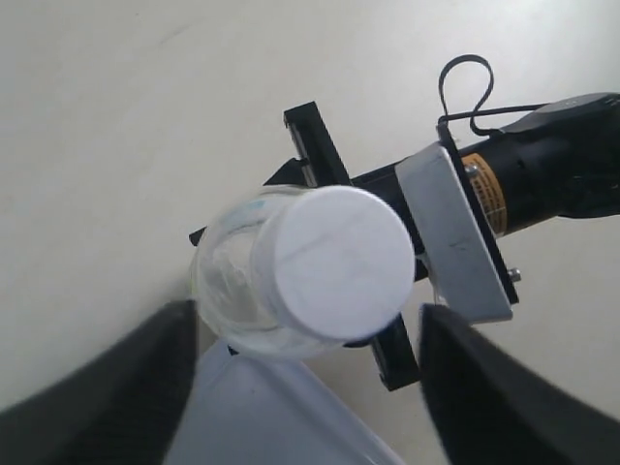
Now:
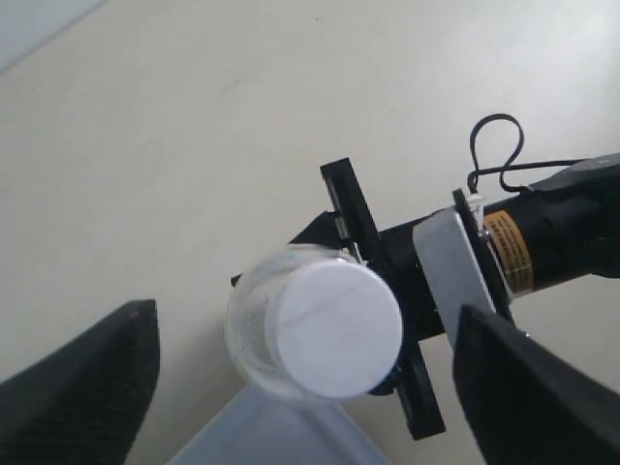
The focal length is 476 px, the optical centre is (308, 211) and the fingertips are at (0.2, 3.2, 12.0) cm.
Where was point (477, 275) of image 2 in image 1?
[467, 211]
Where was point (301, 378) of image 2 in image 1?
[307, 318]
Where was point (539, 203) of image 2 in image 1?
[511, 145]
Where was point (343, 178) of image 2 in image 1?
[309, 124]
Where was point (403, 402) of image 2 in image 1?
[377, 354]
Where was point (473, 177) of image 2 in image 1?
[443, 121]
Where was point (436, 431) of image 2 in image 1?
[411, 381]
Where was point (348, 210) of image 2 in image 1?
[315, 158]
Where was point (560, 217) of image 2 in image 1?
[532, 158]
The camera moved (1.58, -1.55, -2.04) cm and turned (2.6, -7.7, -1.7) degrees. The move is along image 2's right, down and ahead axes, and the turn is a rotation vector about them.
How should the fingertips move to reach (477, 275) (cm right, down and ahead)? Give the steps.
Match in image 1: (467, 211)
Lens distortion: small
Corrected for the turn = (467, 211) rotated by (-2.6, 7.7, 1.7) degrees = (542, 239)
Parallax in x = 542 - 477 = 65 px
Pixels from centre = 542 - 308 = 234 px
Depth = (focal length × move right - pixels from centre × move ahead) / parallax = (476 × 1.58 - 234 × (-2.04)) / 65 = (752.08 - (-477.36)) / 65 = 1229.44 / 65 = 18.9 cm
Right of the camera = (x - centre x) × depth / focal length = (477 - 308) × 18.9 / 476 = 6.7 cm
Down from the camera = (y - centre y) × depth / focal length = (275 - 211) × 18.9 / 476 = 2.5 cm
From the fingertips = (right, down, depth) - fingertips = (6.7, 2.5, 18.9) - (0.2, 3.2, 12.0) = (6.5, -0.7, 6.9) cm
Between the fingers? no
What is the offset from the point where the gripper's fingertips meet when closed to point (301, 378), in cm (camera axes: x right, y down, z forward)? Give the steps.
Match in image 1: (307, 318)
Lens distortion: small
Corrected for the turn = (307, 318) rotated by (-2.6, 7.7, 1.7) degrees = (368, 343)
Parallax in x = 368 - 301 = 67 px
Pixels from centre = 368 - 308 = 60 px
Depth = (focal length × move right - pixels from centre × move ahead) / parallax = (476 × 1.58 - 60 × (-2.04)) / 67 = (752.08 - (-122.4)) / 67 = 874.48 / 67 = 13.1 cm
Right of the camera = (x - centre x) × depth / focal length = (301 - 308) × 13.1 / 476 = -0.2 cm
Down from the camera = (y - centre y) × depth / focal length = (378 - 211) × 13.1 / 476 = 4.6 cm
From the fingertips = (right, down, depth) - fingertips = (-0.2, 4.6, 13.1) - (0.2, 3.2, 12.0) = (-0.4, 1.4, 1.1) cm
Between the fingers? maybe
